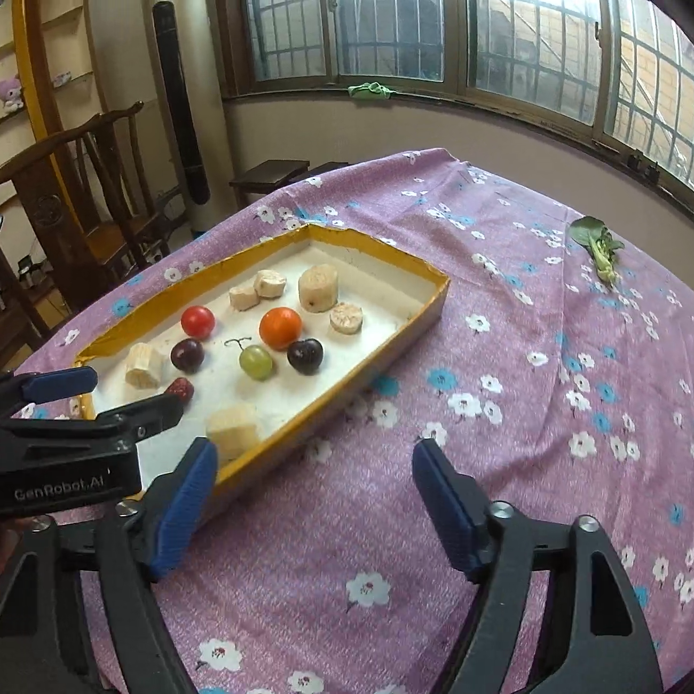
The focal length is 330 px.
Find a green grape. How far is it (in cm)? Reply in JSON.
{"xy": [255, 360], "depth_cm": 24.8}
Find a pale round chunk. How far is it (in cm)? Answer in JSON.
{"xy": [347, 316], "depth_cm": 27.9}
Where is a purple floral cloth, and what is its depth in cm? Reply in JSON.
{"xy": [579, 396], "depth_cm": 21.6}
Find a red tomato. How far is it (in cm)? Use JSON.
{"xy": [196, 321], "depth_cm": 27.5}
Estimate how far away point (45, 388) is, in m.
0.155
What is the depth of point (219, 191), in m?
1.773
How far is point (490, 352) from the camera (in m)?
0.256
